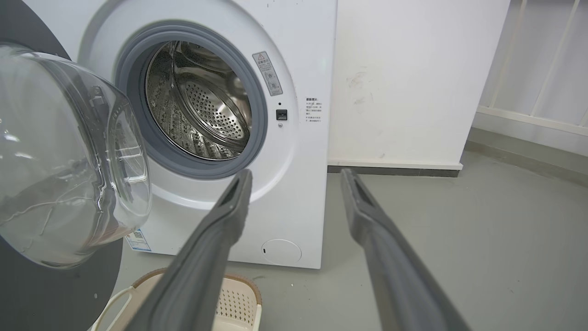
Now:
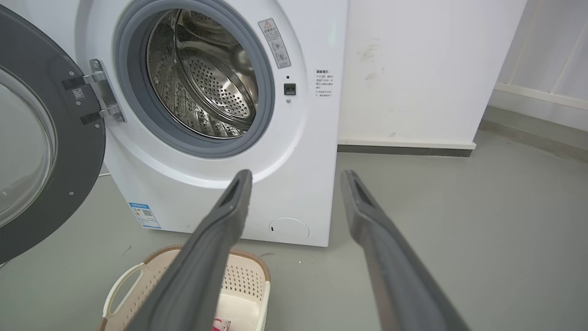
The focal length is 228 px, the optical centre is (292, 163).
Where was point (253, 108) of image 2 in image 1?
[247, 130]
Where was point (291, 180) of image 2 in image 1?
[283, 201]
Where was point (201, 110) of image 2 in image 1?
[196, 132]
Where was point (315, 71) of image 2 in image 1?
[305, 99]
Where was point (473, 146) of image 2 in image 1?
[460, 166]
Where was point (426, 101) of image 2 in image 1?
[413, 124]
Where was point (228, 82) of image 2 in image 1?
[223, 105]
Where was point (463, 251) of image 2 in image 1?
[454, 271]
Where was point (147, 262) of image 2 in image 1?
[136, 286]
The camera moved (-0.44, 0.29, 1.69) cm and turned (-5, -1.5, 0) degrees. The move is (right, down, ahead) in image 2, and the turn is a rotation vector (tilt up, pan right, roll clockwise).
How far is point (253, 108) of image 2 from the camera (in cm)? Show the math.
Match in image 1: (247, 130)
Lens distortion: small
Without the rotation = (247, 130) rotated by (5, 1.5, 0) degrees = (252, 110)
Shift in y = 110 − 108 = 2 px, too small to triangulate
Estimated depth ≈ 84.9 cm
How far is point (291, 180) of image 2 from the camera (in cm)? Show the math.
Match in image 1: (283, 201)
Lens distortion: small
Without the rotation = (283, 201) rotated by (5, 1.5, 0) degrees = (289, 181)
Shift in x = 289 − 291 = -2 px, too small to triangulate
Estimated depth ≈ 53.5 cm
